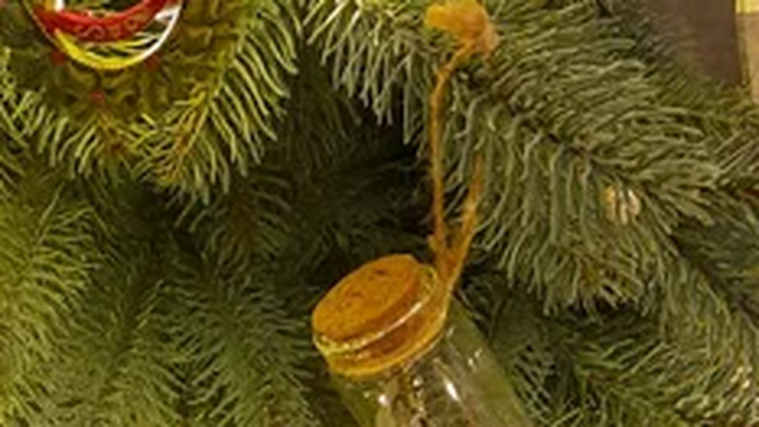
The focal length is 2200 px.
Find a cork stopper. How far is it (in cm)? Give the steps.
Location: (379, 314)
Opposite edges: (320, 350), (438, 278)
Apparent span = sqrt((438 - 320)**2 + (350 - 278)**2) = 138 px
Actual span ~ 3.5 cm
Distance = focal length * actual span / apparent span = 2200 * 3.5 / 138 = 55.8 cm
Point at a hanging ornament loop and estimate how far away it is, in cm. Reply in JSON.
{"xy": [464, 50], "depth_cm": 55.7}
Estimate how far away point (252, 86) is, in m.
0.588
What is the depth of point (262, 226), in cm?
65.5
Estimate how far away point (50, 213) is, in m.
0.647
